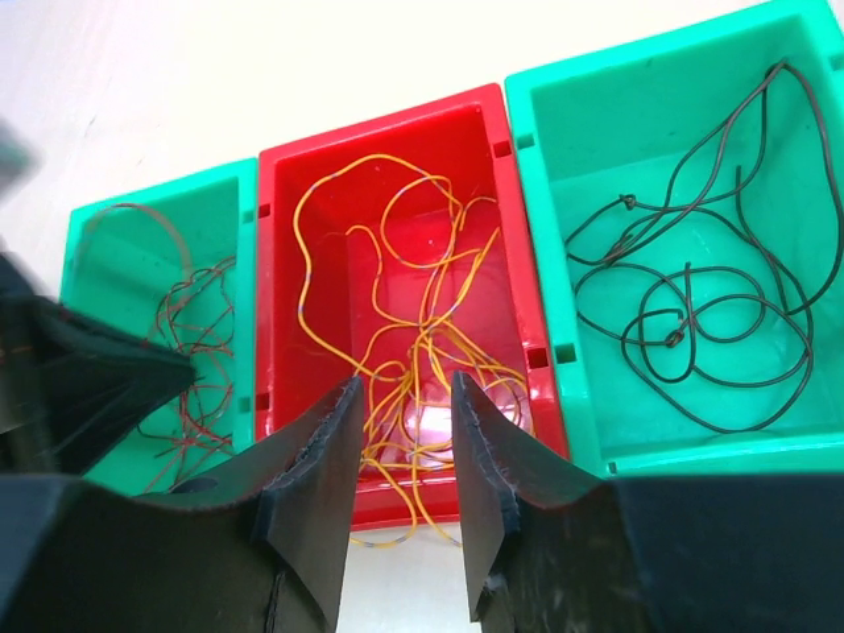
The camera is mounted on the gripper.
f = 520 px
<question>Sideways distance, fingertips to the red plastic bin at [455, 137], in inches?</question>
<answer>0.8 inches to the right.</answer>
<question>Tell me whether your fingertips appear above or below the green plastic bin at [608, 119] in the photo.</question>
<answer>Below.</answer>
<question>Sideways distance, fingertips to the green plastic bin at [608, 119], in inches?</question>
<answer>3.5 inches to the right.</answer>
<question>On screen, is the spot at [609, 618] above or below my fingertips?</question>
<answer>Below.</answer>
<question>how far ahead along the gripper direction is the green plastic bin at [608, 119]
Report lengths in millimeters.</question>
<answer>~138 millimeters.</answer>
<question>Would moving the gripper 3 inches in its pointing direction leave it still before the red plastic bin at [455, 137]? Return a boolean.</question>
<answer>True</answer>
